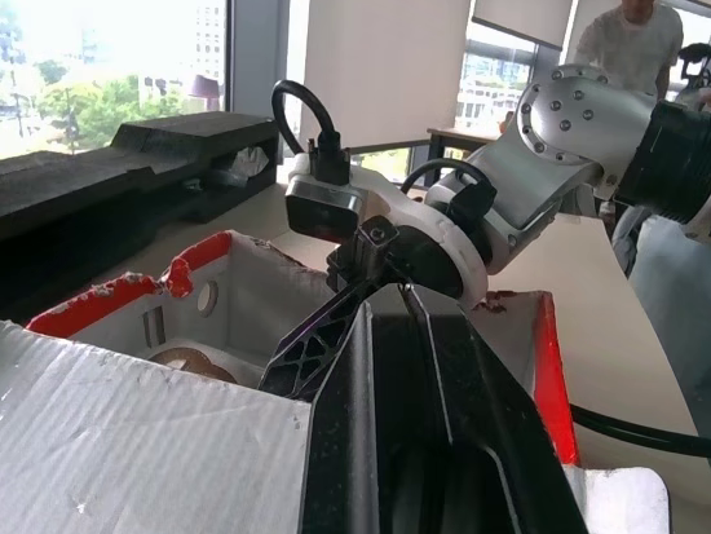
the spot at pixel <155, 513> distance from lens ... 4 inches
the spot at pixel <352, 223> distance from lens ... 10 inches
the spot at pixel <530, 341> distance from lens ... 11 inches
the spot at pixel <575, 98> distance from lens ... 10 inches
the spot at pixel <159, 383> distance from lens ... 5 inches
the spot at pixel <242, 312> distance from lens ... 12 inches
